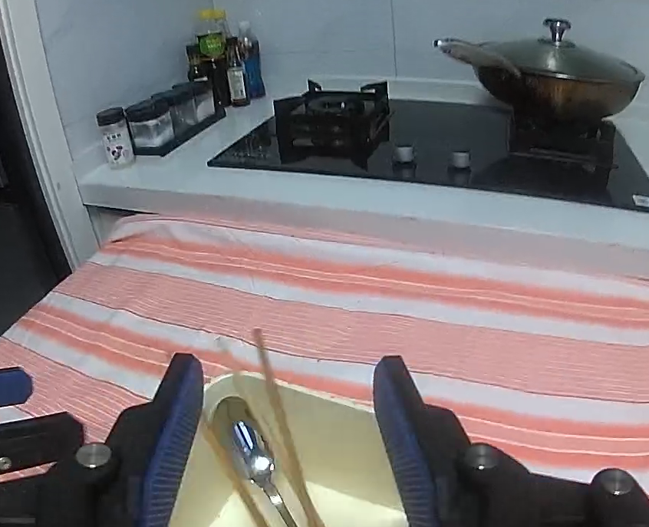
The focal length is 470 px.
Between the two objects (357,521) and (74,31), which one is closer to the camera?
(357,521)

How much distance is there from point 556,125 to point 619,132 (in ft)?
0.880

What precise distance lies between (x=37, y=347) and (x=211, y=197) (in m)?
0.334

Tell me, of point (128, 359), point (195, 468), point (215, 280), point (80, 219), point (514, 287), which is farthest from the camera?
point (80, 219)

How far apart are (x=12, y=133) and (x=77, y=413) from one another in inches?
21.98

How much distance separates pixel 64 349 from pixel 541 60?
77.7cm

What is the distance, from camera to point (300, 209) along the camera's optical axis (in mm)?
641

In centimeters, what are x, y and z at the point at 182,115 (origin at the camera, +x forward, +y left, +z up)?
(91.1, 29.2, 30.6)

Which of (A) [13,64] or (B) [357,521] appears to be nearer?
(B) [357,521]

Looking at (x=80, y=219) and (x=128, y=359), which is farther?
(x=80, y=219)

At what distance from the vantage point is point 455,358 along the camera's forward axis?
0.456 m

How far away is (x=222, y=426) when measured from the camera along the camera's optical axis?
0.294 m

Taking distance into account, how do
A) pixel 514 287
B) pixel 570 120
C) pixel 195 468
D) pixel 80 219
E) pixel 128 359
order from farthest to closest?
1. pixel 80 219
2. pixel 570 120
3. pixel 514 287
4. pixel 128 359
5. pixel 195 468

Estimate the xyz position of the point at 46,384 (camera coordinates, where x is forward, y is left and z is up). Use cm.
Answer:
(44.9, 30.8, -14.1)

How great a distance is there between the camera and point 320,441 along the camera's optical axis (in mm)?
303

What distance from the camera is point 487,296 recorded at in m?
0.527

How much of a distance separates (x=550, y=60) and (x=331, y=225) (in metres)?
0.425

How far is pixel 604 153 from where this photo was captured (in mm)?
669

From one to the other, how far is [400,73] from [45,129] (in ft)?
2.598

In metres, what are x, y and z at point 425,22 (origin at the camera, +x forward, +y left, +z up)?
(0.961, -0.240, 0.545)

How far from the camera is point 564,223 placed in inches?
21.80

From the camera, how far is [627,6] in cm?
76.0

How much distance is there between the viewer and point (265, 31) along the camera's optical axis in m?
1.093
